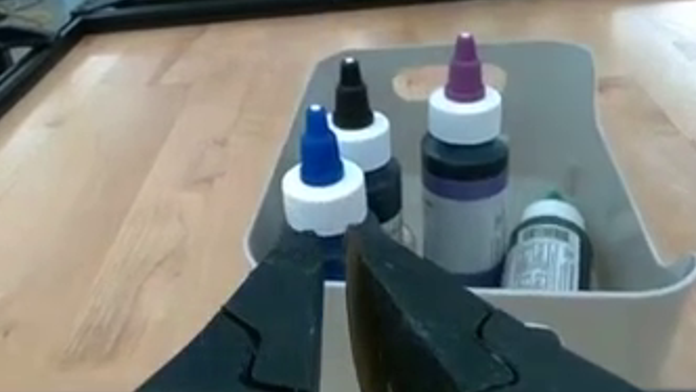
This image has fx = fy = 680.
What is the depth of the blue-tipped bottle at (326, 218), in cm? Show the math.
Actual size ~ 5.5 cm
Endpoints: (314, 105), (333, 280)
Apparent size = sqrt((333 - 314)**2 + (280 - 105)**2) = 176 px
Distance = focal length * actual size / apparent size = 680 * 5.5 / 176 = 21.2 cm
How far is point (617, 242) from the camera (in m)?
0.272
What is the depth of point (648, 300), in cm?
18.3
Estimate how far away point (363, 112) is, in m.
0.246
